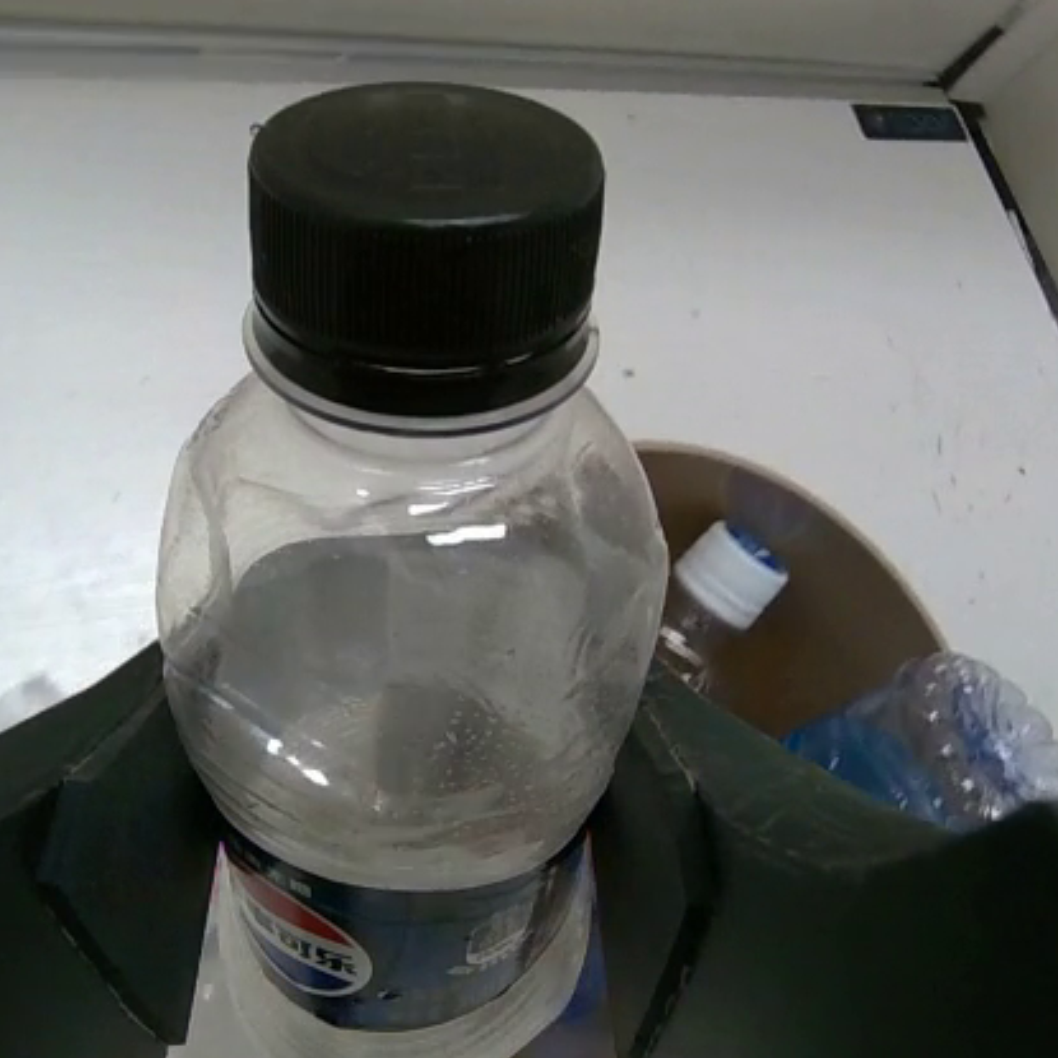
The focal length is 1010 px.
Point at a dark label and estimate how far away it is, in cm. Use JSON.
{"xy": [370, 959], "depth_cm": 10.9}
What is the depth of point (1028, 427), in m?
0.71
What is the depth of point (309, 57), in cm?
63.2
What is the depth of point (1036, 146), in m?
0.85
